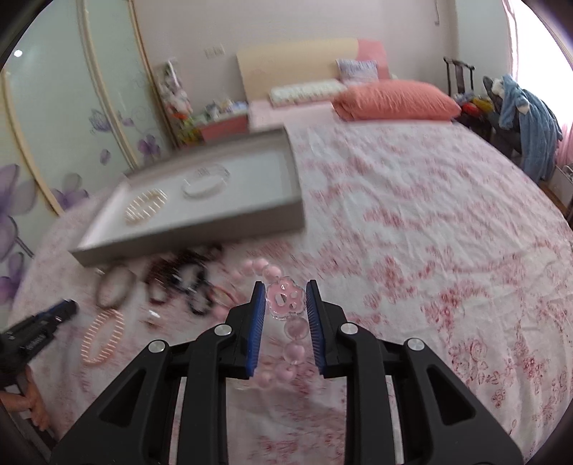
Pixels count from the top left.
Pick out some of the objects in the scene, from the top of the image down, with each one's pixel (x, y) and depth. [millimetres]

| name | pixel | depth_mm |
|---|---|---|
| white patterned pillow | [352, 72] | 1596 |
| white patterned pillow | [325, 90] | 1502 |
| coral pillow | [384, 99] | 898 |
| clear bangle bracelet | [205, 181] | 294 |
| gray box | [262, 195] | 245 |
| brown bracelet | [157, 275] | 186 |

